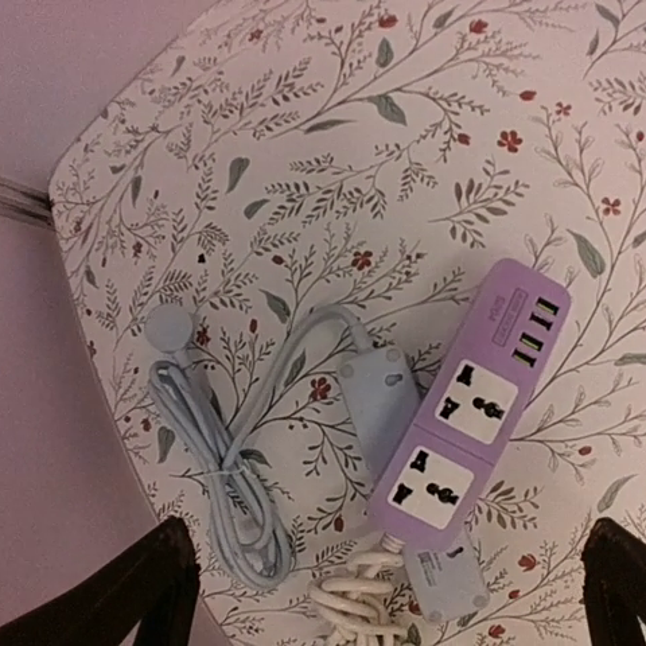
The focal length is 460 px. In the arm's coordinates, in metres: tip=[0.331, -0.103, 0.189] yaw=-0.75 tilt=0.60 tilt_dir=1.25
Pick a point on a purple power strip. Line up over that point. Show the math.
Purple power strip: pixel (440, 467)
Going straight down, the gripper lands at: (461, 449)
Error right in the picture ≈ -0.011 m
Error up in the picture ≈ -0.009 m
Picture right, in the arm's axes = (cos(yaw), sin(yaw)) = (cos(-0.75), sin(-0.75)) = (0.732, -0.682)
Picture up, in the arm's axes = (-sin(yaw), cos(yaw)) = (0.682, 0.732)
Move = error right × picture right + error up × picture up = -0.011 × (0.732, -0.682) + (-0.009) × (0.682, 0.732) = (-0.014, 0.001) m
Target = tip + move = (0.331, -0.103) + (-0.014, 0.001) = (0.317, -0.102) m
Length of the move = √((-0.014)² + 0.001²) = 0.014 m
Already lined up (within 0.02 m)? 0.014 < 0.02, so yes
